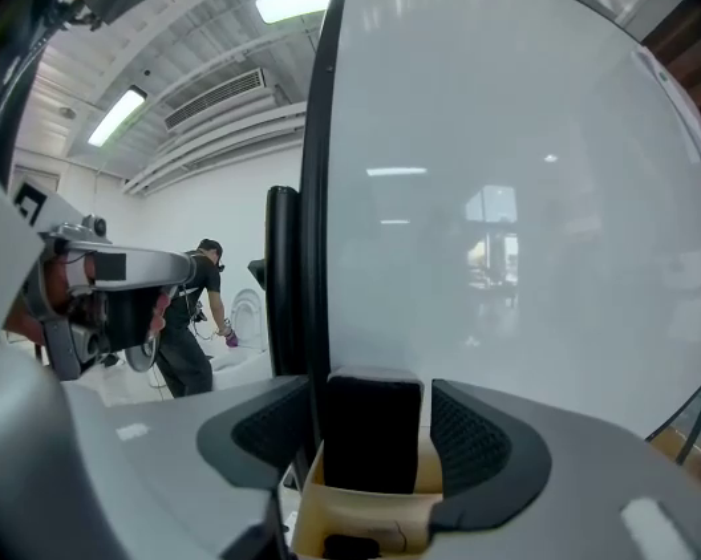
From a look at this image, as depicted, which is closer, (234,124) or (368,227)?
(368,227)

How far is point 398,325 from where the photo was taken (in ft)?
0.40

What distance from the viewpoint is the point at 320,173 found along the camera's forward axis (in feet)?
0.42

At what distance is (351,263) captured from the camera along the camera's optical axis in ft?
0.41

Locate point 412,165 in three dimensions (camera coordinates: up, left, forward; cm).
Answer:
(7.6, -4.0, 11.8)

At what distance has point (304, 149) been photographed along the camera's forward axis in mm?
130

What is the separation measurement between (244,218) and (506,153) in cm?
259.3

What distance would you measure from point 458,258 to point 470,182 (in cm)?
5.3

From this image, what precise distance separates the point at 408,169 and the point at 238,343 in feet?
7.40

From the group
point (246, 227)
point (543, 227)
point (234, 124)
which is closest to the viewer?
point (543, 227)

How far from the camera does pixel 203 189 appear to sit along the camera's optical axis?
2.34 meters

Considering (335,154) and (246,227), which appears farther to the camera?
(246,227)

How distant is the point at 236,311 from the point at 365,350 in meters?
2.12

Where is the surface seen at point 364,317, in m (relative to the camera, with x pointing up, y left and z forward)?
(-0.024, -0.009, 0.125)

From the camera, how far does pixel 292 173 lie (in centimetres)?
209.0

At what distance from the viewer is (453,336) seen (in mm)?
116

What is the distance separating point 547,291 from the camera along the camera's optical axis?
0.10m

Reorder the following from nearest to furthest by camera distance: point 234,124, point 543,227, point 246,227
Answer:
point 543,227 < point 234,124 < point 246,227

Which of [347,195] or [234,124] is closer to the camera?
[347,195]

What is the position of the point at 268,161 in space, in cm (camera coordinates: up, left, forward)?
(142.0, 100.0, 214.9)

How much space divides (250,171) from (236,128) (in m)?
0.61

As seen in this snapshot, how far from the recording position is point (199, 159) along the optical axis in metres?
2.25

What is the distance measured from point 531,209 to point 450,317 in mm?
98
